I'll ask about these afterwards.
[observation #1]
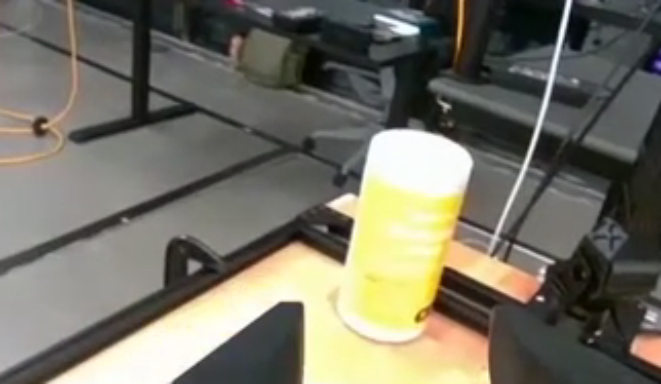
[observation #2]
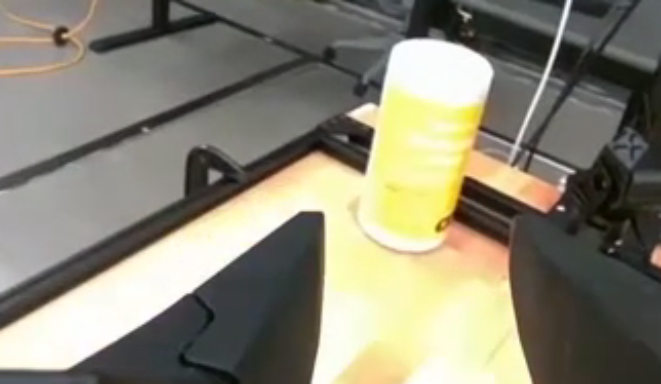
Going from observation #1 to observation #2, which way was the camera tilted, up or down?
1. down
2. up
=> 1
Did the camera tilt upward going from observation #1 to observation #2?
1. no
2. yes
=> 1
